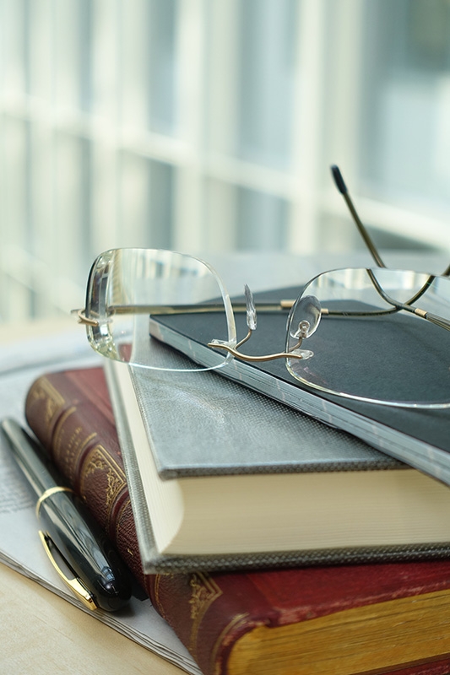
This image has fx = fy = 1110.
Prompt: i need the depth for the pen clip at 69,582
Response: around 346 mm

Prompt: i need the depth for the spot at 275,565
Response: around 306 mm

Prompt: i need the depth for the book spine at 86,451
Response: around 388 mm

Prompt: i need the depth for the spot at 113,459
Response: around 371 mm

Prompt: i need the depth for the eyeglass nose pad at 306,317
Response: around 355 mm

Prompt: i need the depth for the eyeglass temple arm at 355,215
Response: around 519 mm

